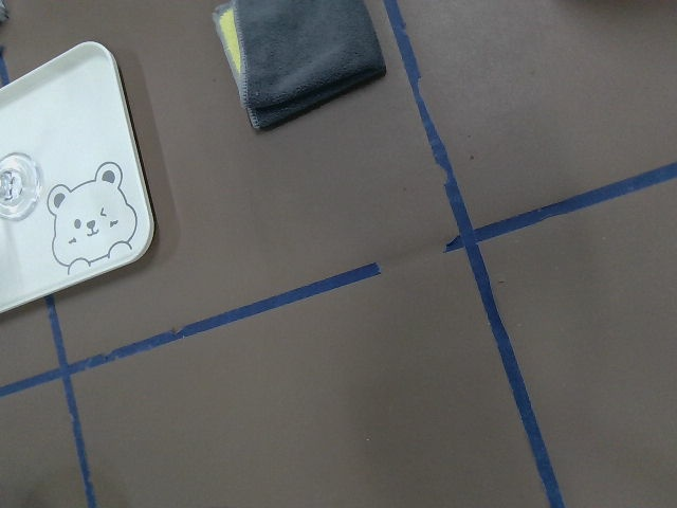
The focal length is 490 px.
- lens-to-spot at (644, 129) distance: 33.6cm
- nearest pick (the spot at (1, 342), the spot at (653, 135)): The spot at (653, 135)
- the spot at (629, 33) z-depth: 34.3cm
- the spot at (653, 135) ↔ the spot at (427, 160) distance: 15.4cm
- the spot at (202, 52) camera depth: 44.8cm
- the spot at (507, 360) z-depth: 35.4cm
